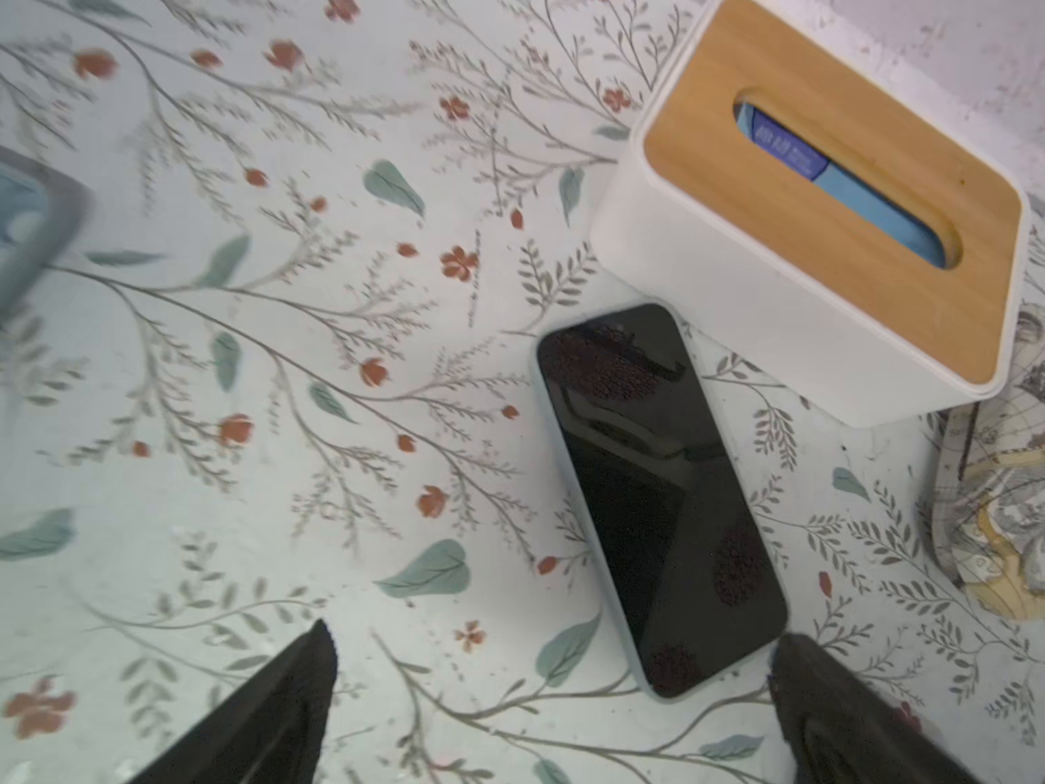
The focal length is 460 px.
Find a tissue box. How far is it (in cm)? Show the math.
Position in the image: (757, 333)
Edges: (647, 107), (1012, 342)
Size in the image = √((1012 - 647)² + (342 - 107)²) = 434 px
Real size ≈ 18.8 cm
Depth = focal length · real size / size in the image = 460 · 18.8 / 434 = 19.9 cm
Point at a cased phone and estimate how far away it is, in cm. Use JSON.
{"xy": [661, 497], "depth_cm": 19.8}
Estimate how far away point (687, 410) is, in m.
0.21
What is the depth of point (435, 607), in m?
0.18
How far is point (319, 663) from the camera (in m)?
0.09
